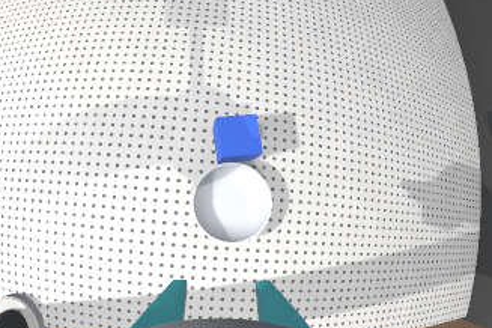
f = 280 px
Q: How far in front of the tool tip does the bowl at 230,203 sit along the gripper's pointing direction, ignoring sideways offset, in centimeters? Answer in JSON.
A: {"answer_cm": 21.5}
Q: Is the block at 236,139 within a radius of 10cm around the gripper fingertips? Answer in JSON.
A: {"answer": false}
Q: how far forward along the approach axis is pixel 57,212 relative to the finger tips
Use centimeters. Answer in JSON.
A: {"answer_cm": 18.7}
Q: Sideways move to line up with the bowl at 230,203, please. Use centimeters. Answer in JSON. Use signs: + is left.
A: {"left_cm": -1.3}
